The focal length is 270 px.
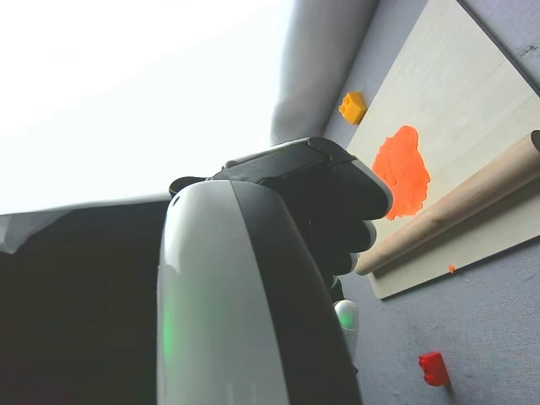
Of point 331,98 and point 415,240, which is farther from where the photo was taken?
point 331,98

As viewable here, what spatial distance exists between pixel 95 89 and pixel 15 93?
0.351 ft

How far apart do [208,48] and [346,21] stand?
0.587ft

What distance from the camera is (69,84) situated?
345mm

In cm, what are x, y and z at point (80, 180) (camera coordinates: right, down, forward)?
(-37.9, -8.5, 49.2)

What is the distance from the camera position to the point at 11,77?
32.4cm

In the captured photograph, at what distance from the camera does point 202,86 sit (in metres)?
0.38

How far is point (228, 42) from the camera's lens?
0.33m

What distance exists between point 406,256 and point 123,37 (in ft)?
1.43

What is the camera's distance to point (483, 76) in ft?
0.67

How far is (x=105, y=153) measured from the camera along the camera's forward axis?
17.70 inches

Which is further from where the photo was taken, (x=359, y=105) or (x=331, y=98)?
(x=331, y=98)

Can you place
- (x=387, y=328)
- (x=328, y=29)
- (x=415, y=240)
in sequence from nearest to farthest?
1. (x=415, y=240)
2. (x=328, y=29)
3. (x=387, y=328)

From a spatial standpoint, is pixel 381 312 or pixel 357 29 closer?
pixel 357 29

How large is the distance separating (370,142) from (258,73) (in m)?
0.19

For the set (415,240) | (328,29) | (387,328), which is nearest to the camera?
(415,240)

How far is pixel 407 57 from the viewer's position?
275 mm

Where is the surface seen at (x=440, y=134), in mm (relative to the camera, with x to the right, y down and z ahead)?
(155, -87, 252)

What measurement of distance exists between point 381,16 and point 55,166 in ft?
1.84

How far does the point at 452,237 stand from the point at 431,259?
4.0cm

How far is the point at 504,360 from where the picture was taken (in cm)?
22.6

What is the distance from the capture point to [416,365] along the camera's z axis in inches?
13.60

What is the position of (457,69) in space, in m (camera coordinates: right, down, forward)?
(0.155, -0.135, 0.224)
